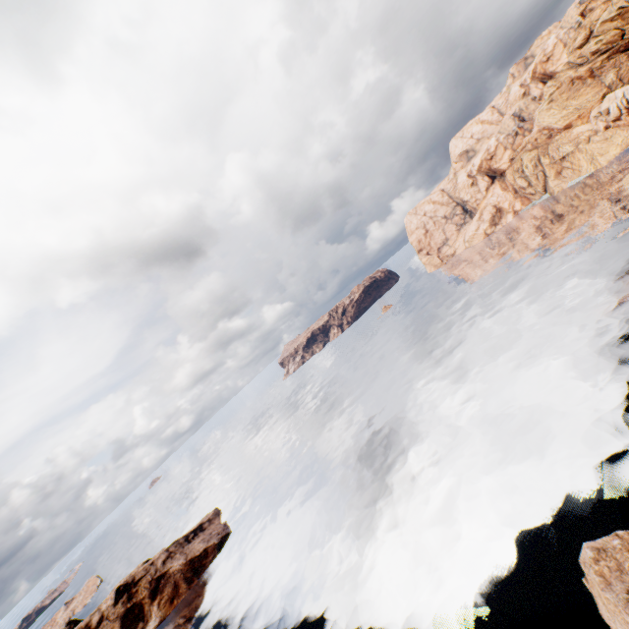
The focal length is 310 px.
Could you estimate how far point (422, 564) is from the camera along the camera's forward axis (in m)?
30.2

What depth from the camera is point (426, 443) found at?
147 ft

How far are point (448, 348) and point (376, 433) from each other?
919 inches

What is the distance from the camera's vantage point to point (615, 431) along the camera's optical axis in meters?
27.2

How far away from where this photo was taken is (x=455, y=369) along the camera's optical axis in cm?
5616

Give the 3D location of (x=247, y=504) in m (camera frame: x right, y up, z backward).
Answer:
(-16.18, -45.69, -75.56)

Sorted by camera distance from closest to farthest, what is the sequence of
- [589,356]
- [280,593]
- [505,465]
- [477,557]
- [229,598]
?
[477,557] < [505,465] < [589,356] < [280,593] < [229,598]

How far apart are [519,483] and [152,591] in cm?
7063

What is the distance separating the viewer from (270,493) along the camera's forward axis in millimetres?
70562

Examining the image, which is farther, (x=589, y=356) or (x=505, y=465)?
(x=589, y=356)

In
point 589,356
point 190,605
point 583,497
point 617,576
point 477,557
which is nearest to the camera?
point 617,576

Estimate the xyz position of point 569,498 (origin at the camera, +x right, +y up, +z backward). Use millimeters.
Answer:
(20755, -14996, -25594)

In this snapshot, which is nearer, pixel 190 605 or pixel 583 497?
pixel 583 497

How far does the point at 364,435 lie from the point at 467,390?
72.2ft

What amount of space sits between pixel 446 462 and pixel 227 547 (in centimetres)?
5147

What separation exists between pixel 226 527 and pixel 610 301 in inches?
3291

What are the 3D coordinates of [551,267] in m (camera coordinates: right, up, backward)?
(46.04, 9.05, -61.00)

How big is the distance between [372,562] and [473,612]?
42.3ft

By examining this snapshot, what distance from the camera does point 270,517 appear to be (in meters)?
61.2

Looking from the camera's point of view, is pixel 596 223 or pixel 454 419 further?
pixel 596 223

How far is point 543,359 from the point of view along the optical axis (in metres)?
41.5

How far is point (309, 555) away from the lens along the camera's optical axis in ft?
142

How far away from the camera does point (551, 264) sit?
62031mm
